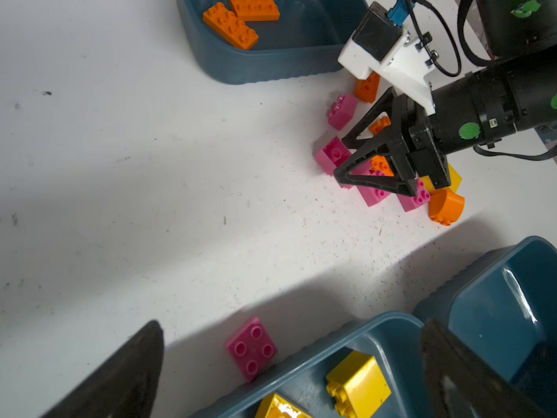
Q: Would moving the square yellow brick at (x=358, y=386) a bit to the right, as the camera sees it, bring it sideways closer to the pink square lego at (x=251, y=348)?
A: No.
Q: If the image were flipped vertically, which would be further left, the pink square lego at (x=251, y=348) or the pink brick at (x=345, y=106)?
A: The pink square lego.
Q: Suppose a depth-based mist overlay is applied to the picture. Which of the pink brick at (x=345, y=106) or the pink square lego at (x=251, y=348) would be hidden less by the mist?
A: The pink square lego.
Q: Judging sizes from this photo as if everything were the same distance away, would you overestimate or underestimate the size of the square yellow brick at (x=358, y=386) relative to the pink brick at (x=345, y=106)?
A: Overestimate.
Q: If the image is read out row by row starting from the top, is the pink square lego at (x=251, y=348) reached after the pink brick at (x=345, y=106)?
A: Yes.
